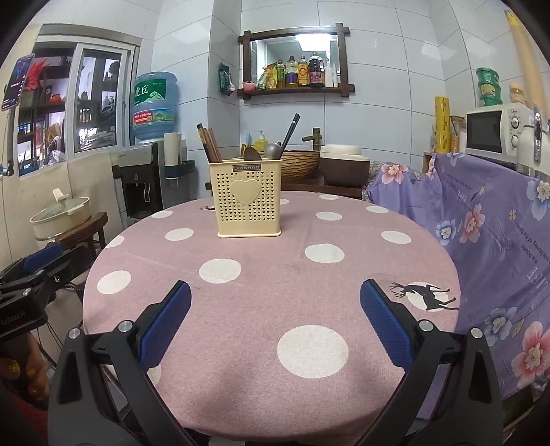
(1) the depth at the surface at (318, 179)? A rough figure will do.
Solution: 1.03 m
(2) closest to cam between the surface at (379, 189) and the surface at (301, 95)?
Solution: the surface at (379, 189)
(3) Estimate the distance between the camera and the surface at (227, 146). A rough figure will do.
Solution: 1.25 m
(4) what depth is the surface at (253, 388) at
A rough figure will do.
Solution: 0.14 m
(5) Find the depth of the surface at (139, 326). A rough figure will do.
Solution: 0.06 m
(6) If you stretched a string from the surface at (139, 326) straight to the surface at (253, 388), how long would it be? A rough figure will do.
Solution: 0.13 m
(7) What's the distance to the surface at (391, 122) from the camera position? A rough figure will do.
Solution: 1.10 m
(8) The surface at (318, 179) to the surface at (379, 189), how far? A rough figure will do.
Solution: 0.32 m
